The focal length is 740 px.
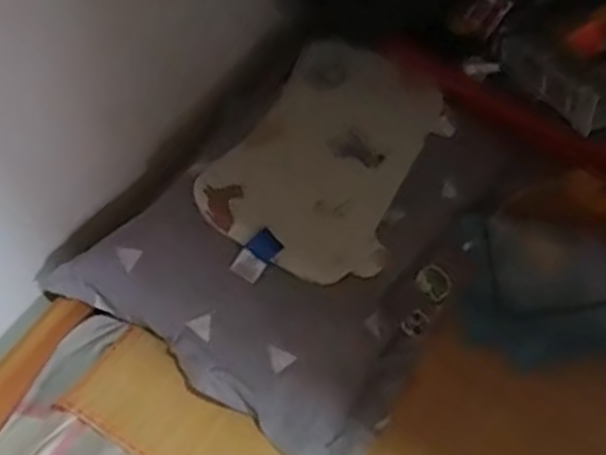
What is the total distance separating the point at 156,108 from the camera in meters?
1.040

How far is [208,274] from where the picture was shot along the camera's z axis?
98.1cm

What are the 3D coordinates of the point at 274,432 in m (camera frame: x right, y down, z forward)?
(-0.036, 0.261, 0.938)

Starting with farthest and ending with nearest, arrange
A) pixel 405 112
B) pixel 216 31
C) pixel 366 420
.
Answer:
1. pixel 405 112
2. pixel 216 31
3. pixel 366 420

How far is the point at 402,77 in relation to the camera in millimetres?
1168

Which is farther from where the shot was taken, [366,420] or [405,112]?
[405,112]

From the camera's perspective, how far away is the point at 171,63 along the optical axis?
1005 mm

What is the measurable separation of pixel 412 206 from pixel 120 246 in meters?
0.425

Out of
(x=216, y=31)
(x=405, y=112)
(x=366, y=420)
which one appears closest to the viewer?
(x=366, y=420)

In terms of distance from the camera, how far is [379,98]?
1153mm

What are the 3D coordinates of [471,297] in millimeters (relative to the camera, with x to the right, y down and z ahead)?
(243, 101, 1059)

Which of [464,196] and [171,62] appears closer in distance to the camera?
[171,62]

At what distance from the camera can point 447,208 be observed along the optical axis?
1.109 m

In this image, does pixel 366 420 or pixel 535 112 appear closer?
pixel 366 420

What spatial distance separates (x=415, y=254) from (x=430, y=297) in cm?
6.5

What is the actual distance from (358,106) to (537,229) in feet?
1.090

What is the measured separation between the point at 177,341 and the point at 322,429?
0.221 m

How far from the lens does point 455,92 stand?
3.910 feet

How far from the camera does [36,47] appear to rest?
83.0 cm

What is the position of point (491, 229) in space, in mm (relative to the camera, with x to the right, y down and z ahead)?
(286, 4, 1107)

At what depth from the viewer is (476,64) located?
1176 millimetres

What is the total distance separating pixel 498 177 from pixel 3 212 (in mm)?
721

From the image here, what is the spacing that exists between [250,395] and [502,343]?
1.174 ft
